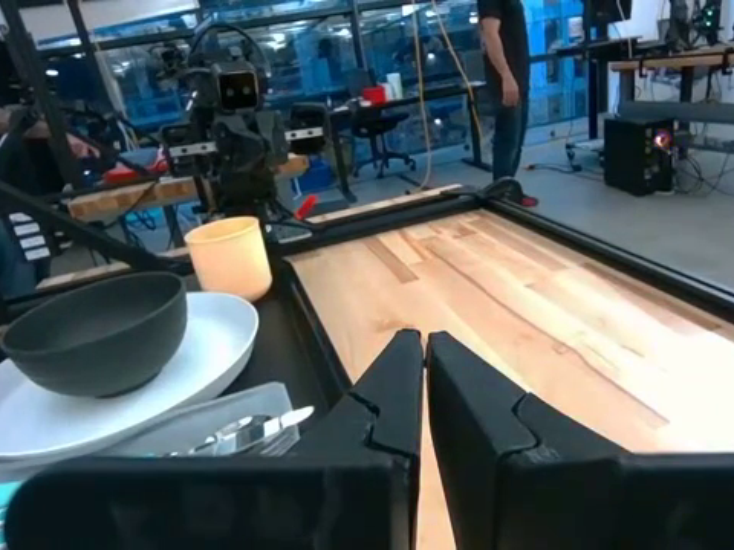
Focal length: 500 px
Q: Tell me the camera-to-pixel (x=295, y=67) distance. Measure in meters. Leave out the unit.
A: 4.17
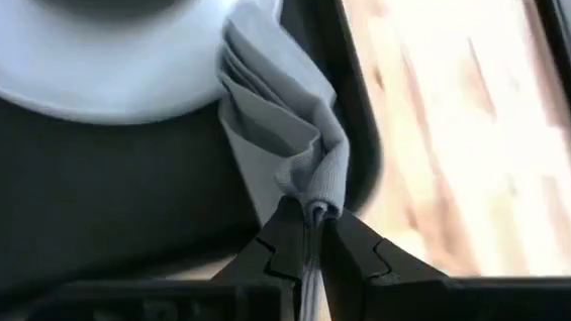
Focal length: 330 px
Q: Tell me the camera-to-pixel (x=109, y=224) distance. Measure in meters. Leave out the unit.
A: 0.23
